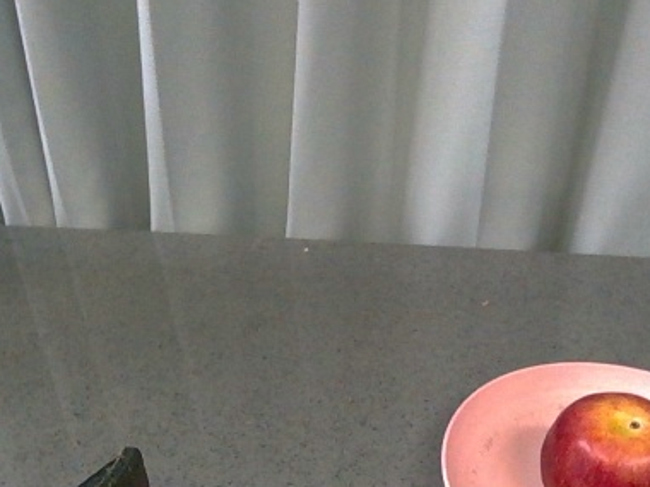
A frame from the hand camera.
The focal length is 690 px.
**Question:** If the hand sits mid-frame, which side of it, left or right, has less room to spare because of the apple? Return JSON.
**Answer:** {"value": "right"}

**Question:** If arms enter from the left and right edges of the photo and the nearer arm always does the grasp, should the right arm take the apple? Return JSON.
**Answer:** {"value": "yes"}

